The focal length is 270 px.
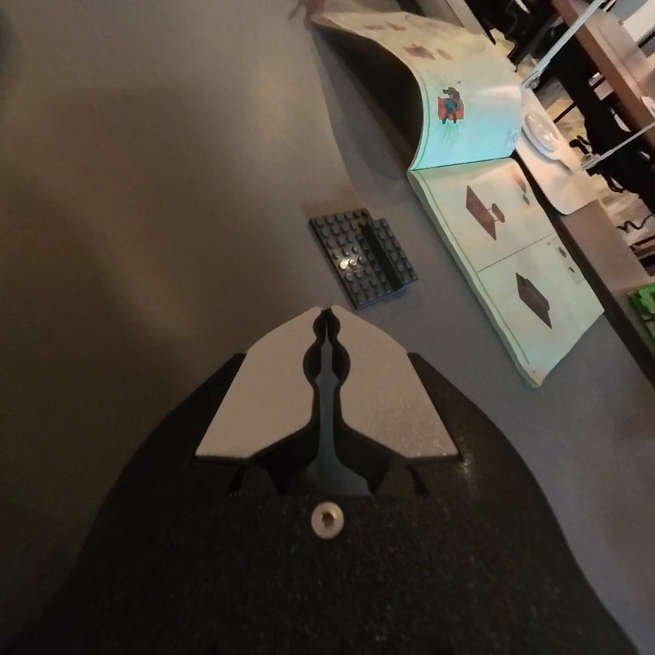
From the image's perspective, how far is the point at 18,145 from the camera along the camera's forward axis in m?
0.12

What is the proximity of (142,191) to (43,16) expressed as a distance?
0.11 m

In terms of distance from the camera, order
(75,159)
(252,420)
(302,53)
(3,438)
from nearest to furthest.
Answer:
(252,420) < (3,438) < (75,159) < (302,53)

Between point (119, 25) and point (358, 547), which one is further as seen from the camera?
point (119, 25)

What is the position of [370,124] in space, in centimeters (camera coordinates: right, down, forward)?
(3.6, -17.3, 23.4)

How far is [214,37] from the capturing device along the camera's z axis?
192 mm

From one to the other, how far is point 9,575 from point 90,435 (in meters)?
0.04

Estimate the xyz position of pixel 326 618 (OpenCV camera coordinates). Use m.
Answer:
(0.000, 0.042, 0.039)

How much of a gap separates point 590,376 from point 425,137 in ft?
0.84

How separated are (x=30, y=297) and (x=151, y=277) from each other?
42 millimetres

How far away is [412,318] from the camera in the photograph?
7.33 inches

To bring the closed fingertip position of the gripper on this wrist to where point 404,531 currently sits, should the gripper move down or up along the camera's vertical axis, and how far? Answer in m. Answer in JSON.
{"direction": "down", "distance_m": 0.044}

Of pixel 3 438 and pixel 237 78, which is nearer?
pixel 3 438

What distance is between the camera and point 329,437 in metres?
0.14

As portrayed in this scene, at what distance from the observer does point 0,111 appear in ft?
0.41

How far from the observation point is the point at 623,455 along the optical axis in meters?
0.23

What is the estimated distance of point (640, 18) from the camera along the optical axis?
270.4 cm

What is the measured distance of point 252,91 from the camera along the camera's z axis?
0.628 ft

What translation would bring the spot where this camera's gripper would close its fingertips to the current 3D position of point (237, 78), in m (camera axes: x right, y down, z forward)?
(-0.062, -0.163, 0.045)

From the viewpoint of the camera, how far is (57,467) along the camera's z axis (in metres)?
0.10

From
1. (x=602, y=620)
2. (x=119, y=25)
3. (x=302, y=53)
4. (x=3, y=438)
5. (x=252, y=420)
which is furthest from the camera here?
(x=302, y=53)

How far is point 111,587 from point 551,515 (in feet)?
0.25

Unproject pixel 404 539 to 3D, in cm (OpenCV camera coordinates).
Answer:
(1.3, 3.6, 4.7)

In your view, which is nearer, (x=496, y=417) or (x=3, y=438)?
(x=3, y=438)

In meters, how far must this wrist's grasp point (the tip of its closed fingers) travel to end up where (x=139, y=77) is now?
0.17

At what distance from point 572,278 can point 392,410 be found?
33.0 cm

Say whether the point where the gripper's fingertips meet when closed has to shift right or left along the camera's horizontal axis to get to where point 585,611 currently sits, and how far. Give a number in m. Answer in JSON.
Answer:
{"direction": "right", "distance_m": 0.040}
